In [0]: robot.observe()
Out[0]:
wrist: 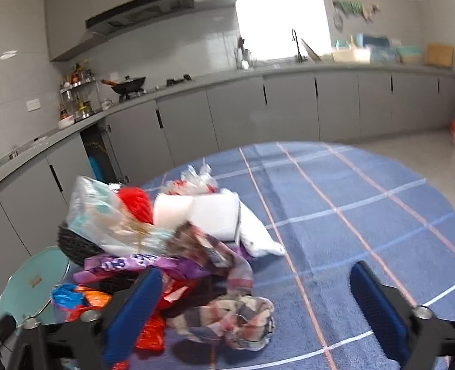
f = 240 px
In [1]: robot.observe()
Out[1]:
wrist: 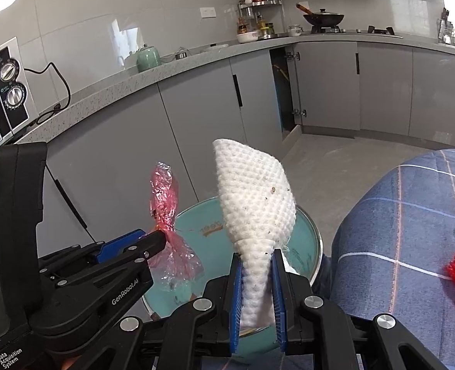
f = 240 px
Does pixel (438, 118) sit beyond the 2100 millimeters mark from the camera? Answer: No.
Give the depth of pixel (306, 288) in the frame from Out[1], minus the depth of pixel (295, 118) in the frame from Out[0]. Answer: -1729 millimeters.
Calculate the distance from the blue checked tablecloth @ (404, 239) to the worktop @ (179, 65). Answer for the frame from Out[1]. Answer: 728 millimeters.
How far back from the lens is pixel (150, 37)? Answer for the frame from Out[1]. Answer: 1147 millimeters.
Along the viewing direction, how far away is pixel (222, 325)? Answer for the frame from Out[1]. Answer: 69 millimeters.
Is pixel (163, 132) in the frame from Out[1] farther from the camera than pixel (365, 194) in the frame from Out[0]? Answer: Yes.
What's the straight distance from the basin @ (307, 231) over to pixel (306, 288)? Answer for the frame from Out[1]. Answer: 197 millimeters.
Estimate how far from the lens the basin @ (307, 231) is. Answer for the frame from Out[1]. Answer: 269 millimeters.
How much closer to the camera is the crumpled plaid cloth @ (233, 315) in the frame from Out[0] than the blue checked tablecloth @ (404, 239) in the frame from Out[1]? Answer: 26 millimeters.
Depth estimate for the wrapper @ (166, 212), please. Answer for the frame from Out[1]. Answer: 230 millimeters.
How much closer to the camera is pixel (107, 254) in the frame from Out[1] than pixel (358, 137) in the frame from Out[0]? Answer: 1750 millimeters.
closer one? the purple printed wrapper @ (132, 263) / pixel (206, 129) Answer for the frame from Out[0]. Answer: The purple printed wrapper @ (132, 263).
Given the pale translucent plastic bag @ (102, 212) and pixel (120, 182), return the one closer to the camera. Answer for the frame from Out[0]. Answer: The pale translucent plastic bag @ (102, 212).
